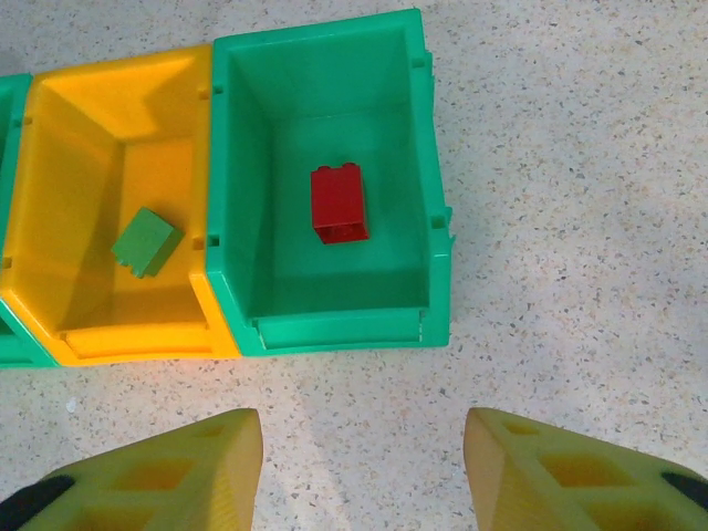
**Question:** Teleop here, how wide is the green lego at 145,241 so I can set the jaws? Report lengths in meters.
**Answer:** Approx. 0.035 meters.

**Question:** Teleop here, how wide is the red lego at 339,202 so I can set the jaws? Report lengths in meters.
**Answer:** Approx. 0.031 meters.

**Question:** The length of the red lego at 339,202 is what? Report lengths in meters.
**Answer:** Approx. 0.047 meters.

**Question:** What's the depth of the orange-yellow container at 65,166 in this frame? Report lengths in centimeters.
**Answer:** Approx. 27.7 centimeters.

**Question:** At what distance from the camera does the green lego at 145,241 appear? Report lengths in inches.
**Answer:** Approx. 11.7 inches.

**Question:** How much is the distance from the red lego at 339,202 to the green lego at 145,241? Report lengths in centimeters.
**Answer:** Approx. 14.0 centimeters.

